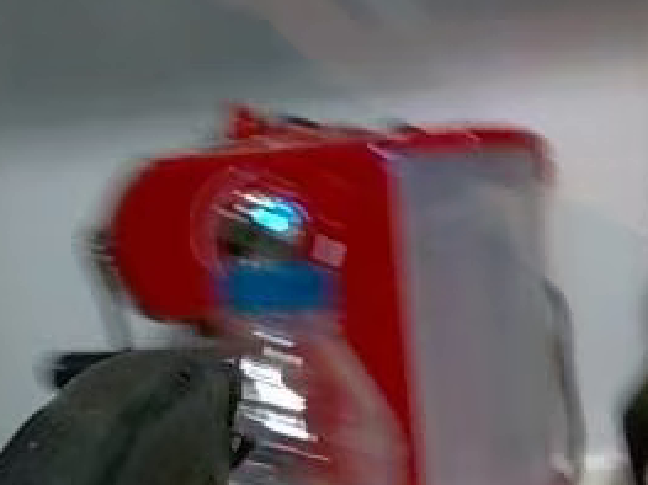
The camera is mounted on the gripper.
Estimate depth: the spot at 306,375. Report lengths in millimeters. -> 254
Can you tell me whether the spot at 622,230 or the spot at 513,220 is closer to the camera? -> spot at 513,220
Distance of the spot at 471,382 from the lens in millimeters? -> 525
